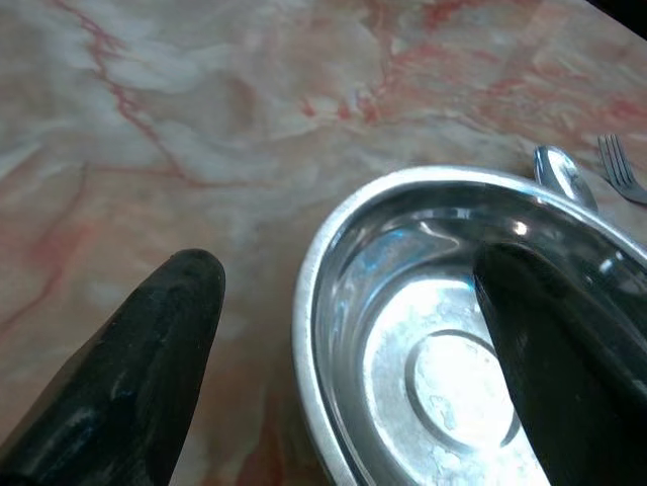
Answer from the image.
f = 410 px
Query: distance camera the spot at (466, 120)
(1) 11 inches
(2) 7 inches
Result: 1
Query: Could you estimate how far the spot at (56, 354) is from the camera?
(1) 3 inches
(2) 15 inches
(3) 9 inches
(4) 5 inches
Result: 4
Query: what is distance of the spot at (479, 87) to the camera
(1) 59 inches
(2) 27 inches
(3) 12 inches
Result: 3
